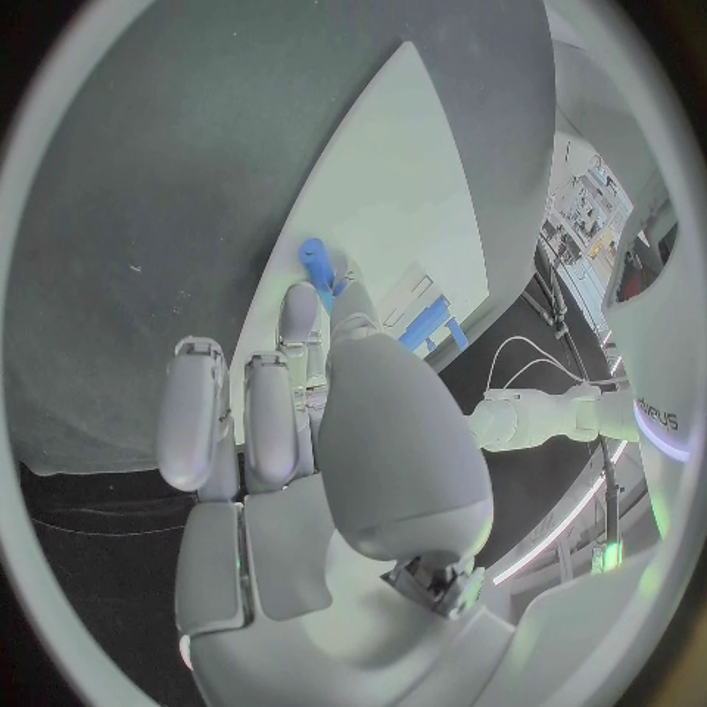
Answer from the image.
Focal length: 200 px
what is distance of the spot at (270, 205) to the camera
Use inches. Number only.
Answer:
3.2
what depth is the spot at (239, 349) at
Use inches. Number only.
Answer:
5.4
Where along the depth axis is the spot at (380, 137), counting from the camera in inches? Number only.
Answer:
2.9
Given the spot at (346, 189) and the spot at (410, 312), return the one farther from the camera.
Answer:
spot at (410, 312)
Tell me the distance from the camera to the spot at (206, 254). Use inches. Number only.
Answer:
3.2
Need depth of the spot at (292, 186) from the camera. Use inches. Number only.
Answer:
3.1
